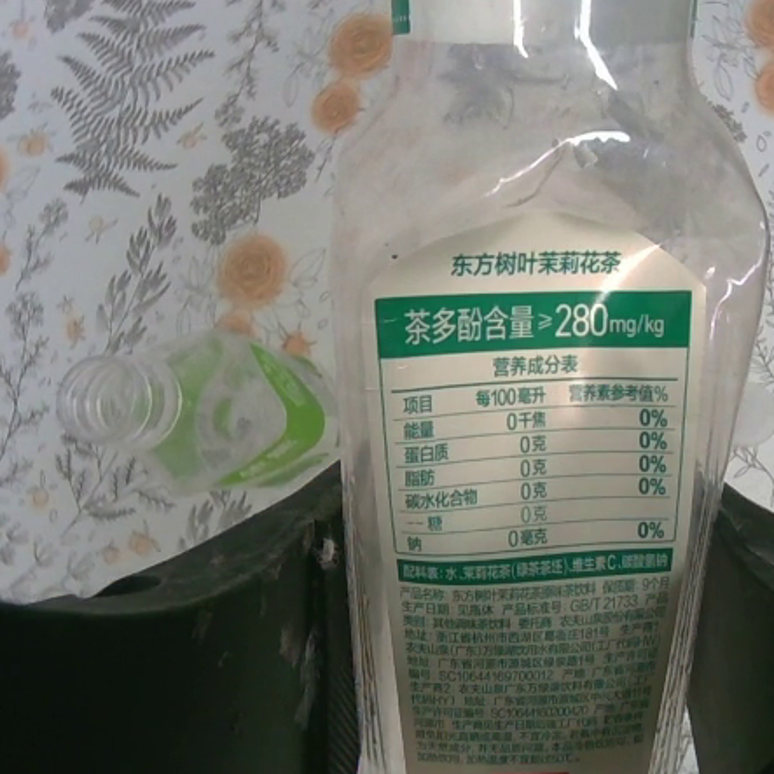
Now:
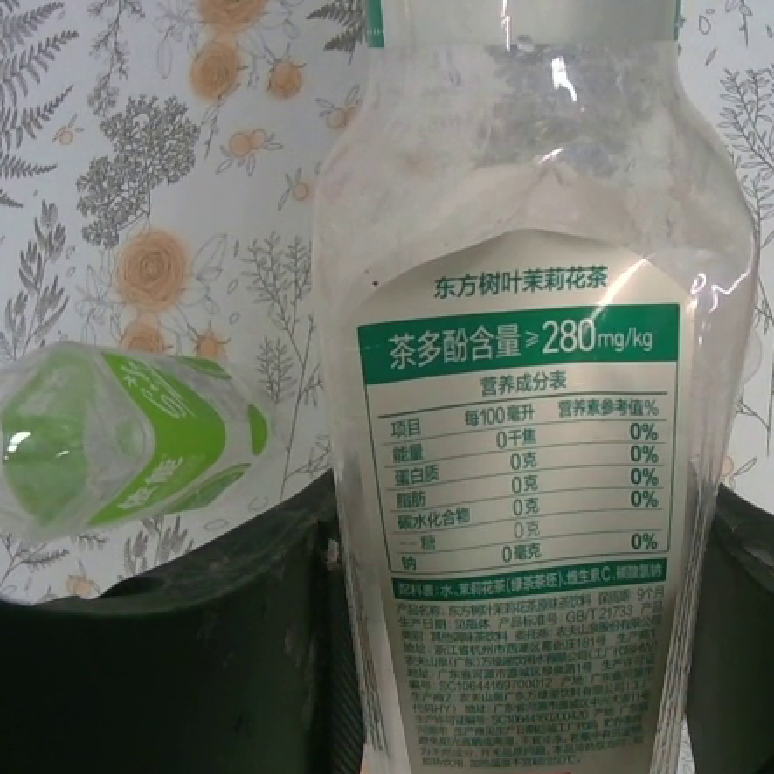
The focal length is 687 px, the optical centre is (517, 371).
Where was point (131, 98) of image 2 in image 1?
[256, 118]
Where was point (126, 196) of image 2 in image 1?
[238, 202]
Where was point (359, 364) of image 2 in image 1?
moved
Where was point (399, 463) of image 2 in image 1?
moved
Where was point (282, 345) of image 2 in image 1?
hidden
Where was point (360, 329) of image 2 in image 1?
moved
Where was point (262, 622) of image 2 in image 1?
on the gripper
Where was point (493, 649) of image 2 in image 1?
moved
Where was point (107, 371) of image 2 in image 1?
[252, 358]
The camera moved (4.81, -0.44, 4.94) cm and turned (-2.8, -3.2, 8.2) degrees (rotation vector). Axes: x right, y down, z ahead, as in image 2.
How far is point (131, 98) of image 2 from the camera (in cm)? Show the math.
Same point in image 1: (256, 118)
Lens distortion: small
Without the rotation = (256, 118) rotated by (2.8, 3.2, -8.2) degrees = (259, 122)
Parallax in x = 259 - 131 = 128 px
Pixels from centre = 259 - 517 = -258 px
Depth = (focal length · move right - pixels from centre · move ahead) / parallax = (687 · 4.81 - (-258) · 4.94) / 128 = (3304.47 - (-1274.52)) / 128 = 4578.99 / 128 = 35.8 cm
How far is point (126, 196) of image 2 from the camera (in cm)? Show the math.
Same point in image 1: (238, 202)
Lens distortion: small
Without the rotation = (238, 202) rotated by (2.8, 3.2, -8.2) degrees = (255, 209)
Parallax in x = 255 - 126 = 129 px
Pixels from centre = 255 - 517 = -262 px
Depth = (focal length · move right - pixels from centre · move ahead) / parallax = (687 · 4.81 - (-262) · 4.94) / 129 = (3304.47 - (-1294.28)) / 129 = 4598.75 / 129 = 35.6 cm
